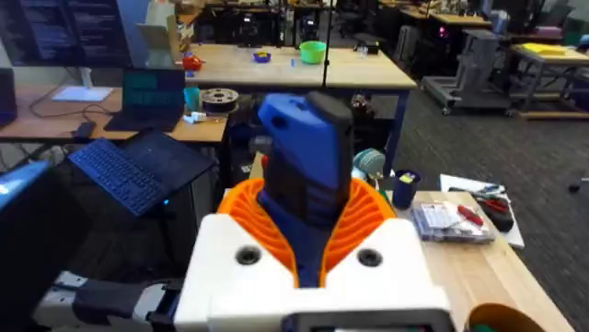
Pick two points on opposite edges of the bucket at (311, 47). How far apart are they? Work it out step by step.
Physical size ≈ 18.0 cm
Edge pixels: (301, 52), (325, 52)
Size in the image = 325 - 301 = 24 px
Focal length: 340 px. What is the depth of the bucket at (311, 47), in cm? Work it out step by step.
Depth = focal length × physical size / size in the image = 340 × 18.0 / 24 = 255.0 cm
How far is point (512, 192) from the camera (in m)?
2.532
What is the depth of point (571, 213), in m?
2.348
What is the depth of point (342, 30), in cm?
555.1
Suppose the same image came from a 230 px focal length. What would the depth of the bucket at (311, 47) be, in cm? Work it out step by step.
Depth = focal length × physical size / size in the image = 230 × 18.0 / 24 = 172.5 cm
